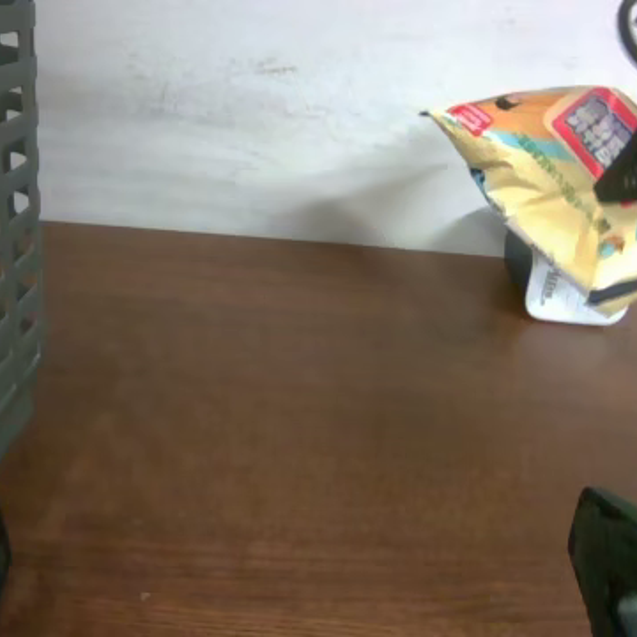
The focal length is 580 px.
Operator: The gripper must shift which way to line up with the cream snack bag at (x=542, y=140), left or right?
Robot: Right
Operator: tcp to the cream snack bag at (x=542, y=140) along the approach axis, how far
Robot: 34.9 centimetres
